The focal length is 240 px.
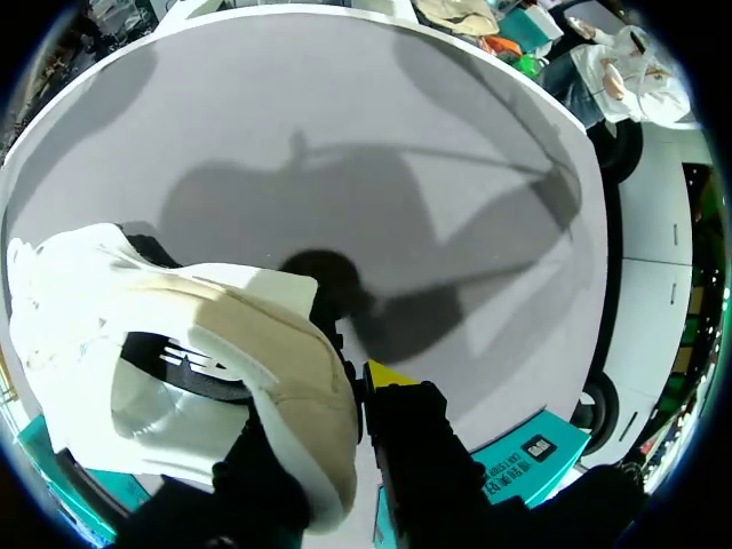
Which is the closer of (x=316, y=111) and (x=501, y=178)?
(x=316, y=111)

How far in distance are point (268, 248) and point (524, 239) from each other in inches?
11.37

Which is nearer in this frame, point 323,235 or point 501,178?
point 323,235

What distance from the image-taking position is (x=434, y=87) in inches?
8.02

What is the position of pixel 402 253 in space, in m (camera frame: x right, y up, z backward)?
(0.038, 0.018, -0.208)

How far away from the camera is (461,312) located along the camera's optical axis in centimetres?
23.1

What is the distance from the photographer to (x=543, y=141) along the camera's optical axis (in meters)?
0.261

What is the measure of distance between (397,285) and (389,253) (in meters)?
0.029

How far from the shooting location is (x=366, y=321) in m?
0.205

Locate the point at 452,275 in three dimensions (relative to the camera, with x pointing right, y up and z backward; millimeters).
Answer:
(91, -1, -224)

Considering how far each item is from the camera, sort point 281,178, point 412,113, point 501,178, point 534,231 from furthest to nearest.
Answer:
point 534,231 > point 501,178 > point 412,113 > point 281,178

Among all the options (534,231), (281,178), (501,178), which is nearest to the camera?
(281,178)

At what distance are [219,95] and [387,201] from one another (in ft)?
0.635

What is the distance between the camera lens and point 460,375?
241mm

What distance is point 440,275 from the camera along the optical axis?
0.221m

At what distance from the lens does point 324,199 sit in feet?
0.615

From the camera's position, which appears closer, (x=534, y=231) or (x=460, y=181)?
(x=460, y=181)

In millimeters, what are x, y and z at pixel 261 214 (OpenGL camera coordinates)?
(-76, 47, -176)

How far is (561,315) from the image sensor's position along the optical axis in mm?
295

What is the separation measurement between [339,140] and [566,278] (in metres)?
0.397

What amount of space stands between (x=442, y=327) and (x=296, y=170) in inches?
7.72

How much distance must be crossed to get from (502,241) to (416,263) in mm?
118

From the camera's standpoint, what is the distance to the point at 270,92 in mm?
164
